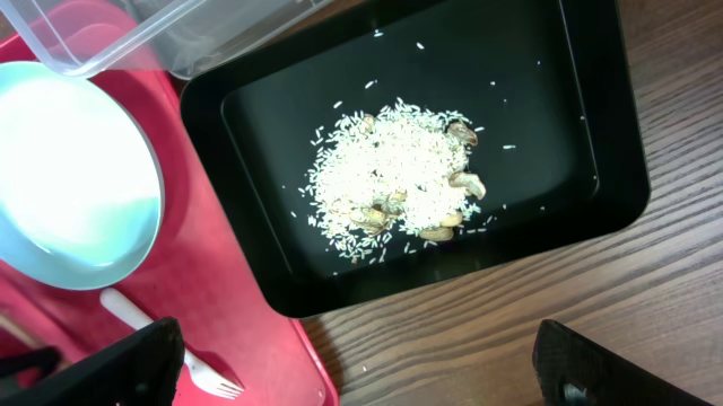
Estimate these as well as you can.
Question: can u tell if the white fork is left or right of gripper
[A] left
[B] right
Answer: [A] left

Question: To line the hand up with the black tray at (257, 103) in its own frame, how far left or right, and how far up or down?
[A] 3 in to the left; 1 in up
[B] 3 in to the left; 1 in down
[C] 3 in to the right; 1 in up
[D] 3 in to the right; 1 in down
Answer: [A] 3 in to the left; 1 in up

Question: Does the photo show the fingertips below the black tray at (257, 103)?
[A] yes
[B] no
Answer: [A] yes

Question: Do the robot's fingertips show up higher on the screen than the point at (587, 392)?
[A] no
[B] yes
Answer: [B] yes

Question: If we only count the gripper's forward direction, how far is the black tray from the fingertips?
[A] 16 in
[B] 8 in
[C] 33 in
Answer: [B] 8 in

